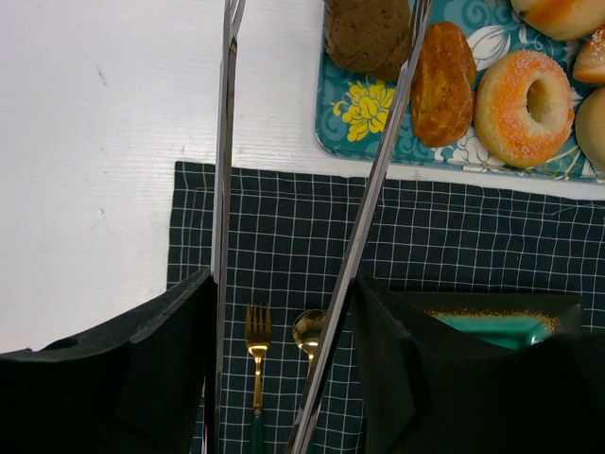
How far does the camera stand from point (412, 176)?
1.127 feet

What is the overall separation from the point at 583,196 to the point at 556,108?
10.5 centimetres

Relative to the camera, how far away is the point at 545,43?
1.092ft

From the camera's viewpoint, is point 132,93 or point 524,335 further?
point 524,335

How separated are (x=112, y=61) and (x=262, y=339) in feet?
0.909

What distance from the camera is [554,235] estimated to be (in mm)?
359

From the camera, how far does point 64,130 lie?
1.029ft

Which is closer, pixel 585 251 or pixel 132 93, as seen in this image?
pixel 132 93

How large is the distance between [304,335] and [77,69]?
30.1 cm

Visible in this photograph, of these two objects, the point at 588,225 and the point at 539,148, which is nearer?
the point at 539,148

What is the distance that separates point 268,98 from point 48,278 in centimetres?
25.4

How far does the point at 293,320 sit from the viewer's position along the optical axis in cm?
34.9

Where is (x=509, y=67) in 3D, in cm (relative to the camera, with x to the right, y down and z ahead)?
(17.5, -13.7, 30.2)

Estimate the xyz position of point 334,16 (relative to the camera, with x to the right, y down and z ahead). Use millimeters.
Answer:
(26, -161, 272)

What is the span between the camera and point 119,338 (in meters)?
0.079

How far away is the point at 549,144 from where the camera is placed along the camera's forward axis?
0.312 m

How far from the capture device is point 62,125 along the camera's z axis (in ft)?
1.027

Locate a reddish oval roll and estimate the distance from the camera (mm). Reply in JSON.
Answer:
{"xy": [440, 76], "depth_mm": 305}
